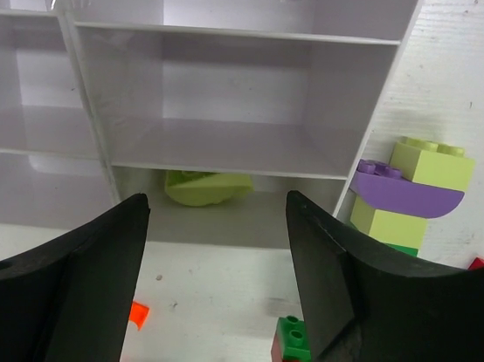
**Question:** How far away from the viewer does the lime green brick near (425, 163) sit?
**Answer:** 7.5 in

**Question:** Ignore everything else; how wide is the lime green brick near (425, 163)?
**Answer:** 0.9 in

